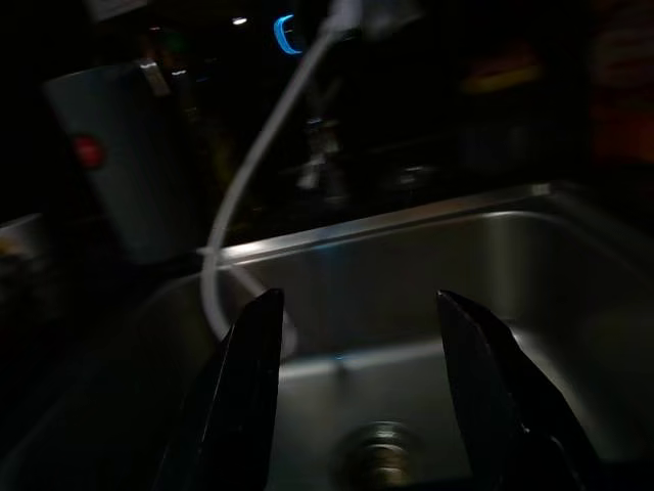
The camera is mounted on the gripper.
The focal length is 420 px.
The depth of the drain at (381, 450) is 47 cm.
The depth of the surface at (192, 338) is 55 cm.
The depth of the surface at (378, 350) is 56 cm.
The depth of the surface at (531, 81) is 48 cm.
